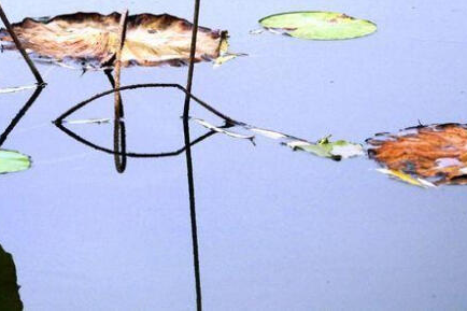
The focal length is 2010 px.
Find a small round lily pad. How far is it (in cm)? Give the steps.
Pixel: (319, 25)
Edge pixels: (259, 22), (376, 28)
Apparent size = √((376 − 259)² + (28 − 22)²) = 117 px
True size ≈ 20.8 cm
Distance from the camera = focal length × true size ÷ apparent size = 2010 × 20.8 ÷ 117 = 357.3 cm
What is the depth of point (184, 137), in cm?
327.9
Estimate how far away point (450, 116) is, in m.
3.312
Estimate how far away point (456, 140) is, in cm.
321.7
